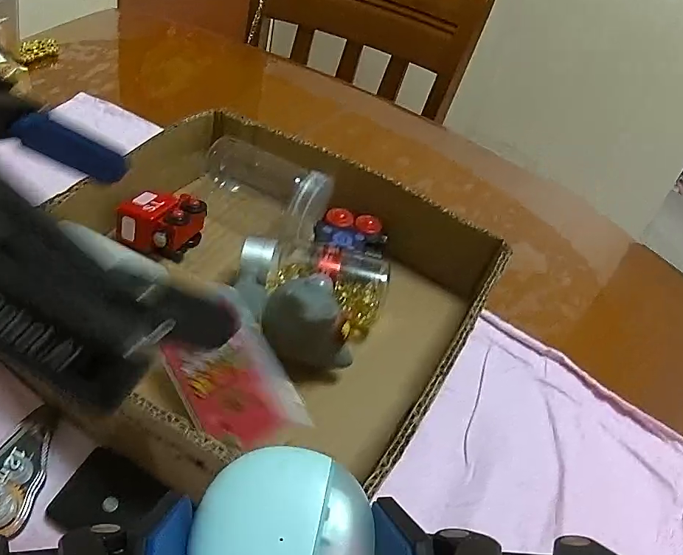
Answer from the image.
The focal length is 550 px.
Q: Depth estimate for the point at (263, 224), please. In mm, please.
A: 419 millimeters.
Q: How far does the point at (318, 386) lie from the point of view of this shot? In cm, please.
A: I'd say 31.8 centimeters.
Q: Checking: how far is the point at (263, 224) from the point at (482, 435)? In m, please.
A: Around 0.222 meters.
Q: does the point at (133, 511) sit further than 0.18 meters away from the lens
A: yes
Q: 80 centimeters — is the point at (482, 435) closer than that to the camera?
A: yes
